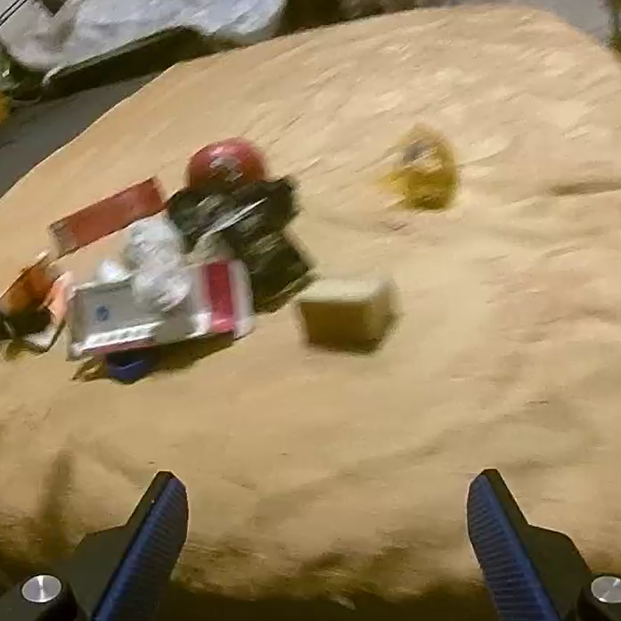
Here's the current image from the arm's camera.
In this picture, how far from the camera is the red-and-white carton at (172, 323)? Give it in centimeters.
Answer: 38.7 centimeters
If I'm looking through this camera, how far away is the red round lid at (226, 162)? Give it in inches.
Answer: 20.4 inches
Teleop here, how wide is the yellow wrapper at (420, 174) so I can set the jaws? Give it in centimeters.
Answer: 6.1 centimeters
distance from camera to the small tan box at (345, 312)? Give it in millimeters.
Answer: 345 millimeters
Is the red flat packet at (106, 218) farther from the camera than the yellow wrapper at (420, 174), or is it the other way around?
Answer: The red flat packet
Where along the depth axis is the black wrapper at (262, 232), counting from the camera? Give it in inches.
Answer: 16.2 inches
